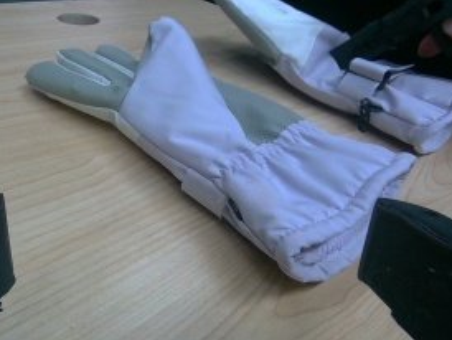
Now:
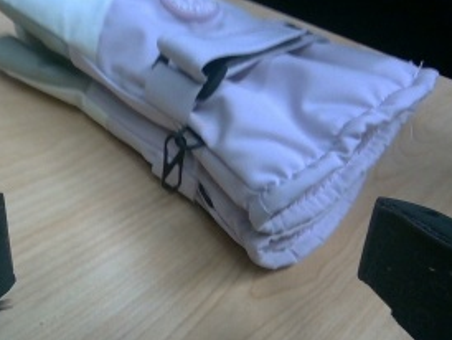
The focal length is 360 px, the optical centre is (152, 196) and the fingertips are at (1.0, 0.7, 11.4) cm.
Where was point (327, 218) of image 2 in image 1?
[355, 241]
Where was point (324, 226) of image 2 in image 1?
[352, 249]
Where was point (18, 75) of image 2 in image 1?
[57, 96]
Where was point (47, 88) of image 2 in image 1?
[82, 107]
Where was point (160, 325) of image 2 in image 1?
[185, 337]
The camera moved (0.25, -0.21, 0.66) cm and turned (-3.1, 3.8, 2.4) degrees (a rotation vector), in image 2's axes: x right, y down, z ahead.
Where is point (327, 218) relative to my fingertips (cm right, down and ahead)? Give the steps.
Same point in image 1: (355, 241)
Lens distortion: small
With the camera's turn undone = (355, 241) rotated by (3.1, -3.8, -2.4) degrees = (325, 212)
Shift in y = 212 - 218 = -6 px, too small to triangulate
Estimated depth ~ 15.8 cm
Right of the camera = (x - centre x) * depth / focal length = (327 - 152) * 15.8 / 360 = 7.7 cm
Down from the camera = (y - centre y) * depth / focal length = (218 - 196) * 15.8 / 360 = 1.0 cm
From the fingertips = (right, down, depth) - fingertips = (7.7, 1.0, 15.8) - (1.0, 0.7, 11.4) = (6.7, 0.3, 4.4) cm
Between the fingers? no
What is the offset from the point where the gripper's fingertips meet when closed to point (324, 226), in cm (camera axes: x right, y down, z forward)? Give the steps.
Same point in image 1: (352, 249)
Lens distortion: small
With the camera's turn undone = (352, 249) rotated by (3.1, -3.8, -2.4) degrees = (322, 220)
Shift in y = 220 - 226 = -6 px, too small to triangulate
Estimated depth ~ 15.7 cm
Right of the camera = (x - centre x) * depth / focal length = (324 - 152) * 15.7 / 360 = 7.5 cm
Down from the camera = (y - centre y) * depth / focal length = (226 - 196) * 15.7 / 360 = 1.3 cm
From the fingertips = (right, down, depth) - fingertips = (7.5, 1.3, 15.7) - (1.0, 0.7, 11.4) = (6.5, 0.6, 4.3) cm
Between the fingers? no
